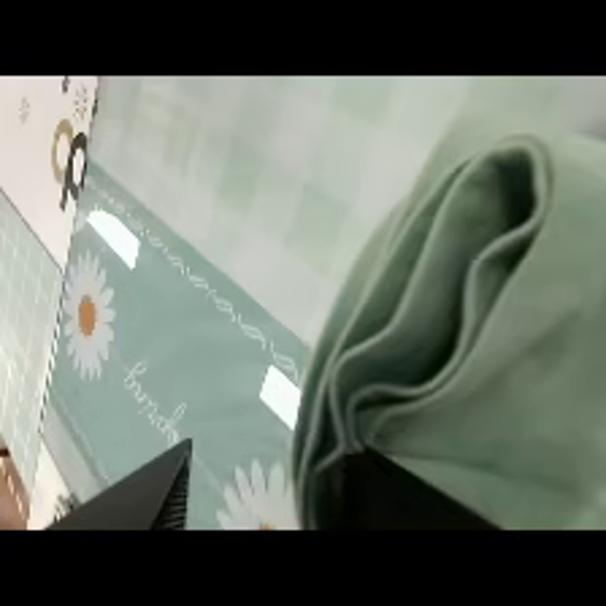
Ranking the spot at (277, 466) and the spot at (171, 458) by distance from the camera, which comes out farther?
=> the spot at (277, 466)
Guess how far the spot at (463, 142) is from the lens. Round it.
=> 26 cm
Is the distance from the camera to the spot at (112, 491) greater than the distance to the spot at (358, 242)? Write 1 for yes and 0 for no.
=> 0
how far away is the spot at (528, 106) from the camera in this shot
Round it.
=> 24 cm
